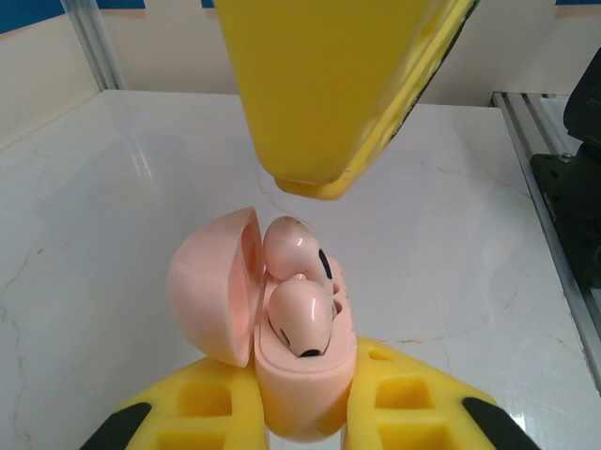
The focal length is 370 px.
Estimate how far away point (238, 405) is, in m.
0.06
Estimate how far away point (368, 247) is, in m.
0.34
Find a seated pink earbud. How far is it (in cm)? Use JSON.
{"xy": [301, 311], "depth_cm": 6.9}
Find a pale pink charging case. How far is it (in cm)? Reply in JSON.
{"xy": [220, 288], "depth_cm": 6.6}
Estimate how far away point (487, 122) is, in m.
0.52
